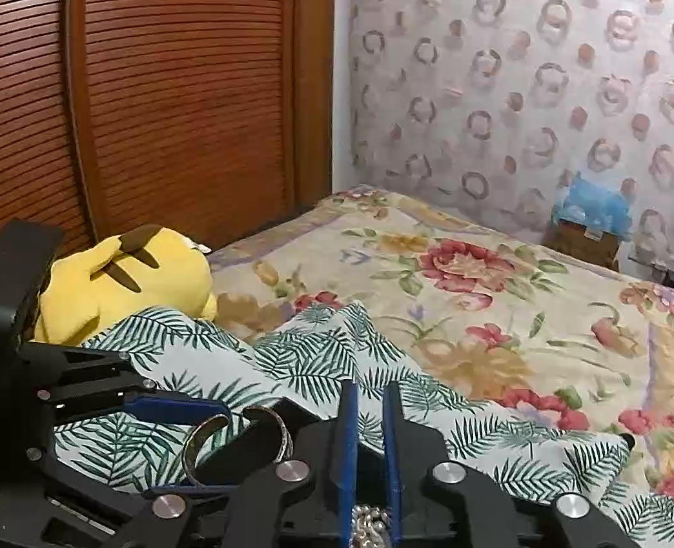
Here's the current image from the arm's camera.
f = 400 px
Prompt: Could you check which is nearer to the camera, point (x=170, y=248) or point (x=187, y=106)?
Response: point (x=170, y=248)

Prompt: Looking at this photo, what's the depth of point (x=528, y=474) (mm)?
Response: 450 millimeters

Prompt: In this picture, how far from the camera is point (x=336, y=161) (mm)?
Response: 2329 millimeters

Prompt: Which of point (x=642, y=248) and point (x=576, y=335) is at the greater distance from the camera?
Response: point (x=642, y=248)

